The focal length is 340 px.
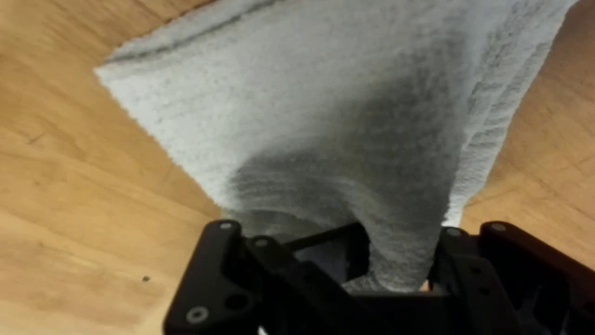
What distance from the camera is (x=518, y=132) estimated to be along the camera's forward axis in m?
0.159

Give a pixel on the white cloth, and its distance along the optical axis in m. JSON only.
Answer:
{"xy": [279, 106], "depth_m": 0.134}

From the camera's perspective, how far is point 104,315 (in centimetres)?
24.9

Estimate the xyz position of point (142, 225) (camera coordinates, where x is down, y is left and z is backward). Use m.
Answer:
(0.031, 0.088, -0.191)

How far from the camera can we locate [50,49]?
0.128 meters

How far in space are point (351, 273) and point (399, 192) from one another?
39 mm

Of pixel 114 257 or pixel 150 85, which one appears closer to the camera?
pixel 150 85

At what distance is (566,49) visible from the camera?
13.5cm

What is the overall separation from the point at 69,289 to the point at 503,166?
0.895ft

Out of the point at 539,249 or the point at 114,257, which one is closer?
the point at 539,249

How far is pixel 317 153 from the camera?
14.3 centimetres

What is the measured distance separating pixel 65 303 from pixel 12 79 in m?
0.171

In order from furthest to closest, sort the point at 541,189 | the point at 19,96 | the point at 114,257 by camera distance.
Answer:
the point at 114,257 > the point at 541,189 > the point at 19,96

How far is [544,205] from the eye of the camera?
19.2cm

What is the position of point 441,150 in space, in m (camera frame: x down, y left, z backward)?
(-0.007, -0.051, -0.122)

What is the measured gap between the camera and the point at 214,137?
5.73 inches

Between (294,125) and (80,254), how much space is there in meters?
0.160

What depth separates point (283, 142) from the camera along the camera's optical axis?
14.3 centimetres
